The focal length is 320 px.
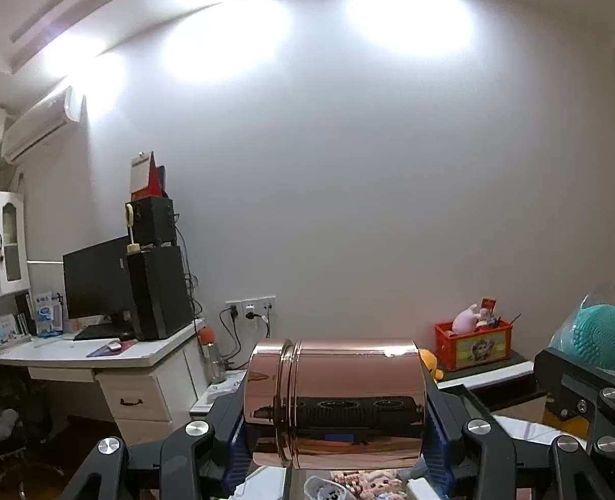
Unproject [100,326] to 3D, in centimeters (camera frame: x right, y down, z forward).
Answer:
(-112.4, 37.3, 139.4)

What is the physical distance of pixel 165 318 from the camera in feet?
3.89

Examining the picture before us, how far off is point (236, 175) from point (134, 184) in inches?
19.17

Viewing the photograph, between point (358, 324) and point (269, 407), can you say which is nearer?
point (269, 407)

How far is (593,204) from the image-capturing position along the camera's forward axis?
1.30 meters

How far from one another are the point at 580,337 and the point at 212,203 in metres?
1.50

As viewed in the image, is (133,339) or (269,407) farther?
(133,339)

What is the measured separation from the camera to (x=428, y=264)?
1393 mm

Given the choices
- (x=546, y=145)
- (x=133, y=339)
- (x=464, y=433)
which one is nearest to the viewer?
(x=464, y=433)

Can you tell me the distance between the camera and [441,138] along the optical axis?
4.514 ft

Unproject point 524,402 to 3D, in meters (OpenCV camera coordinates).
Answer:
(0.901, 0.618, 0.968)

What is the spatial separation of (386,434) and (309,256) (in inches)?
53.28

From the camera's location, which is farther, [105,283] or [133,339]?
[105,283]

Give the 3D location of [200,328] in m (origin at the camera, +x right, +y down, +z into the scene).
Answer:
(-0.500, 0.352, 1.366)

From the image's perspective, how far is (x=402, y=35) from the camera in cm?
137.5

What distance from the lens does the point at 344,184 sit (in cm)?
141.1

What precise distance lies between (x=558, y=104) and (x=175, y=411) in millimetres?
2539

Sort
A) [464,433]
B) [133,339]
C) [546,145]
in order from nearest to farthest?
[464,433], [133,339], [546,145]

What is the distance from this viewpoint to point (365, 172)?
140.4cm

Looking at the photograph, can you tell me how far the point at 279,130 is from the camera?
142.7 centimetres

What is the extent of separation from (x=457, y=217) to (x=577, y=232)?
0.83 metres

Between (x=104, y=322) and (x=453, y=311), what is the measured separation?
183.2 centimetres

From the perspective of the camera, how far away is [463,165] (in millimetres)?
1371
